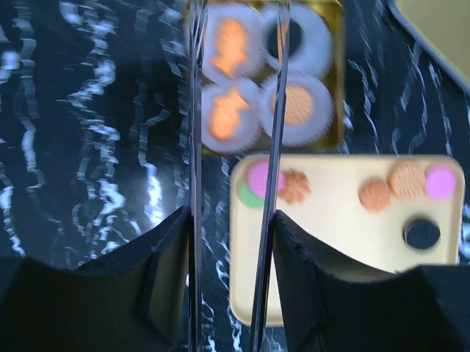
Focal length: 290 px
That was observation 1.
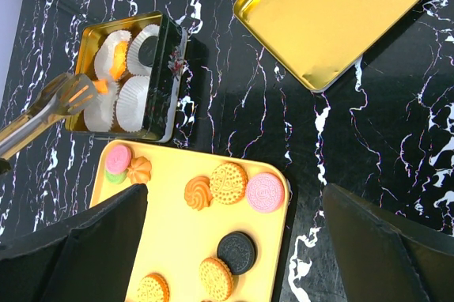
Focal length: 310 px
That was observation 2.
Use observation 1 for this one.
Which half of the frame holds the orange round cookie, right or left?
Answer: right
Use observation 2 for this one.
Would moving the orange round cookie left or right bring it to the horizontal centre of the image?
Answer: right
